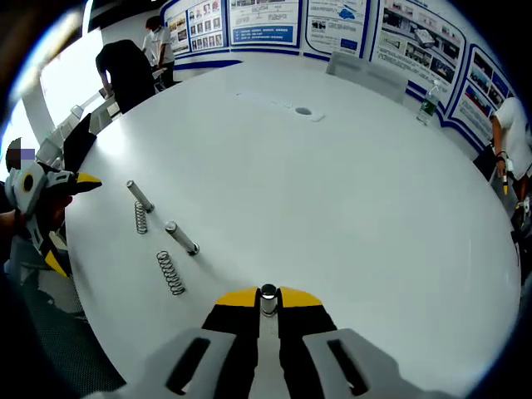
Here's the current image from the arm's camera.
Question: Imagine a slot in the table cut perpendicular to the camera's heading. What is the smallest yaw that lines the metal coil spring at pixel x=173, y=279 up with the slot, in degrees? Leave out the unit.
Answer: 53

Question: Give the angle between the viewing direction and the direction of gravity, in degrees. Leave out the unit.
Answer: 36

